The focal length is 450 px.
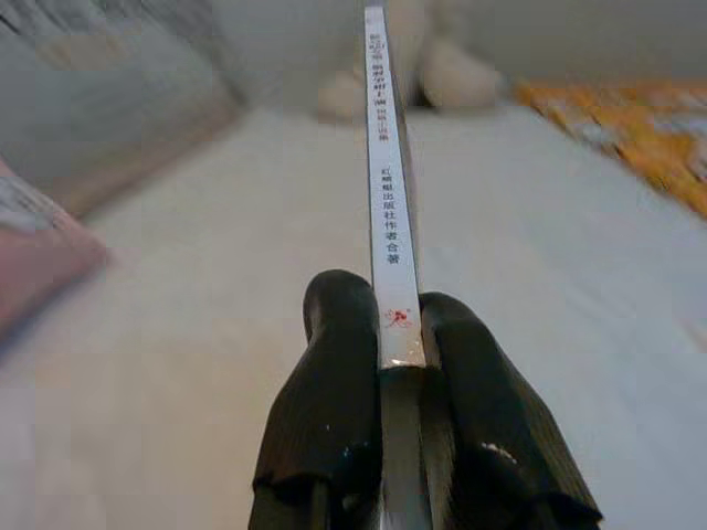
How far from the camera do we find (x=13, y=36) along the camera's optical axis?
586 mm

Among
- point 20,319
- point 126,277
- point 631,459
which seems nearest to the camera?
point 631,459

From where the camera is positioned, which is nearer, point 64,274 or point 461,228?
point 64,274

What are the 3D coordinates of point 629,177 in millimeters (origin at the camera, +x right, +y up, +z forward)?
(401, 131, 661)

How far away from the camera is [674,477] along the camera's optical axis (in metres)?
0.260

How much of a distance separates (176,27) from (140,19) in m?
0.107

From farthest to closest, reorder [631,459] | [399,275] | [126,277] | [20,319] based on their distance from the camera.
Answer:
[126,277] > [20,319] > [631,459] > [399,275]

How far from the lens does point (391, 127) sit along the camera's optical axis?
0.428 ft

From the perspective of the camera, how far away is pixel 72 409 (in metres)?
0.318

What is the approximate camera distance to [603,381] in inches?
12.75

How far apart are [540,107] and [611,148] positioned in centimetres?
30.1

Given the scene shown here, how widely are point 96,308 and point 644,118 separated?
39.37 inches

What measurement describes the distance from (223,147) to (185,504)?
78.2cm

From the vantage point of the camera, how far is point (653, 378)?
1.060ft

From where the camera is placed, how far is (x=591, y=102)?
1034 mm

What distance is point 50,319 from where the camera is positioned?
0.412 metres

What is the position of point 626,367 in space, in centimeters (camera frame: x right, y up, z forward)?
(20.1, -7.6, 33.4)

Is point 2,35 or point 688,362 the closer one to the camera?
point 688,362

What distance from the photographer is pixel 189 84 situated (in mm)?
948

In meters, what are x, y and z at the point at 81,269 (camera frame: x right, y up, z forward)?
(-0.286, -0.004, 0.462)

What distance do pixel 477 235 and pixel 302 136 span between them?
546 millimetres

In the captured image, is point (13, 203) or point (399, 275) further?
point (13, 203)

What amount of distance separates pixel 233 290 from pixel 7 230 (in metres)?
0.197
